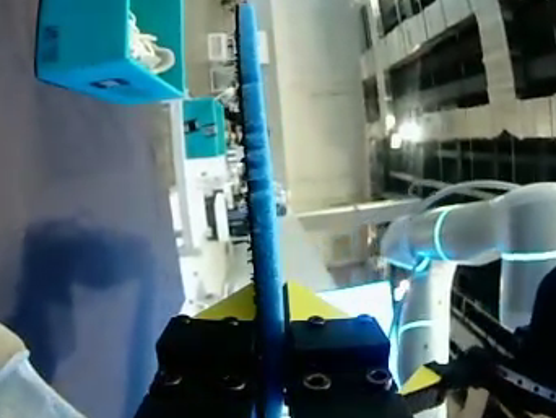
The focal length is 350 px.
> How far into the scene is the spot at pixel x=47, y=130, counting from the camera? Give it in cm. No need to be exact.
About 38 centimeters
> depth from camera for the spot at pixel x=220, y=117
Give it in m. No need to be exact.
About 1.67 meters
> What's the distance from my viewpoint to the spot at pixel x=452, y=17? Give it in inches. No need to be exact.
About 208 inches
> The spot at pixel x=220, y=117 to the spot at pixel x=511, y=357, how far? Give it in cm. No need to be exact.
About 165 centimeters
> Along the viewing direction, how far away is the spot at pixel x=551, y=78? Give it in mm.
About 3783 millimeters
